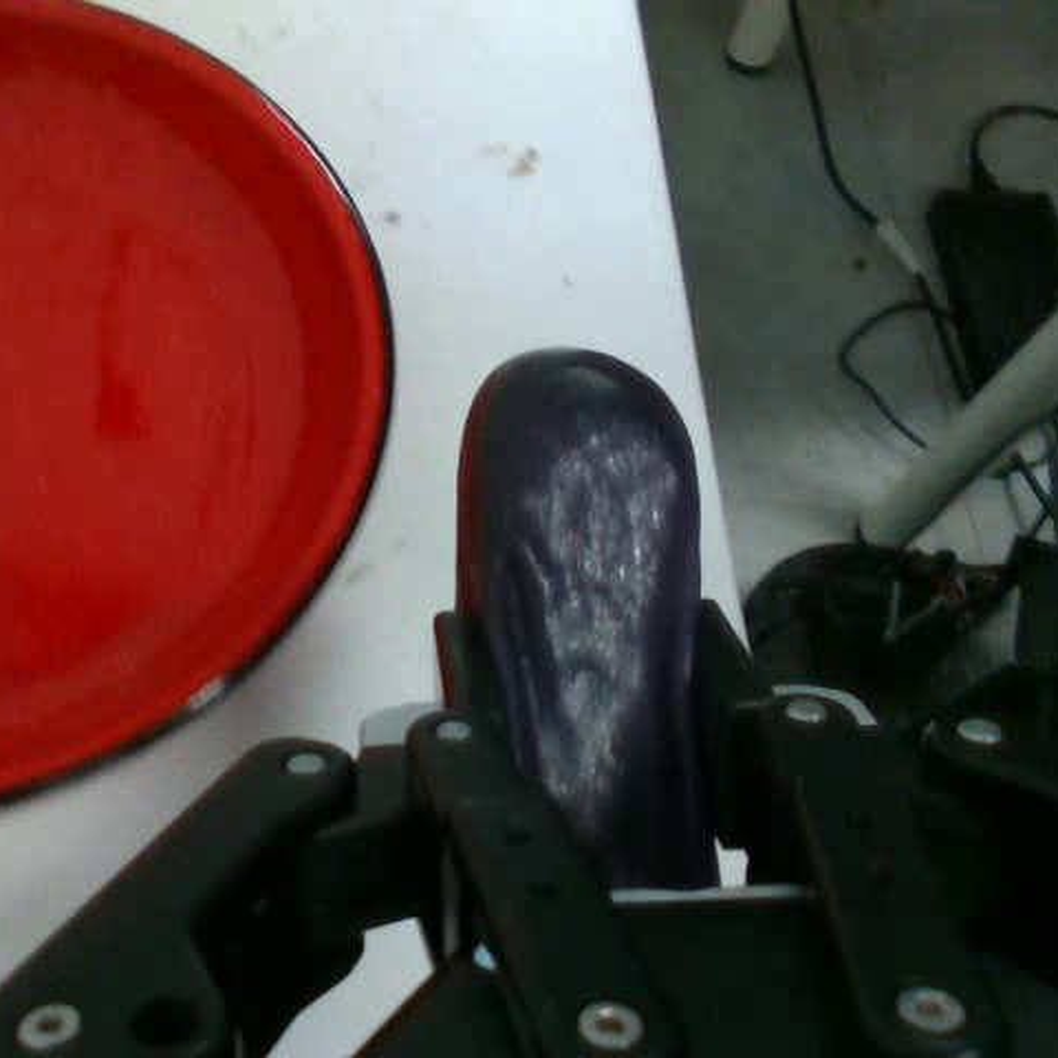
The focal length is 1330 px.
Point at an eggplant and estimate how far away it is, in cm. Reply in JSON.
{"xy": [600, 640], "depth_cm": 17.8}
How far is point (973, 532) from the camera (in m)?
1.057
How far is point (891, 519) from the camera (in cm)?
102.8
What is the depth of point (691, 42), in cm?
124.7
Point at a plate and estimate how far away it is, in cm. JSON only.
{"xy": [100, 331], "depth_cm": 38.4}
